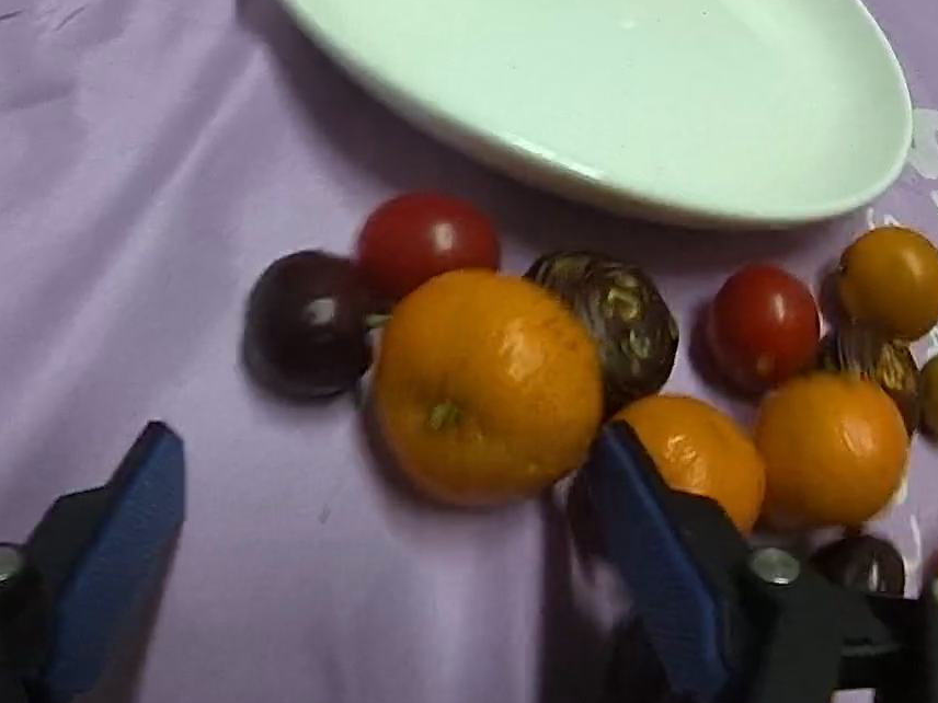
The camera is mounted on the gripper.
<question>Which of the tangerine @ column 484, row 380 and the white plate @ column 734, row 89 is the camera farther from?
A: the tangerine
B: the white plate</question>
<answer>B: the white plate</answer>
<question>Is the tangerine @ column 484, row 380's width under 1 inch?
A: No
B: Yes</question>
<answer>A: No</answer>
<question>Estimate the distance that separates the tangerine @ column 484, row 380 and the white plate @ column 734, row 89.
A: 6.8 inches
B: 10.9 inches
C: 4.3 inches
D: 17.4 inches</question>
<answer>A: 6.8 inches</answer>
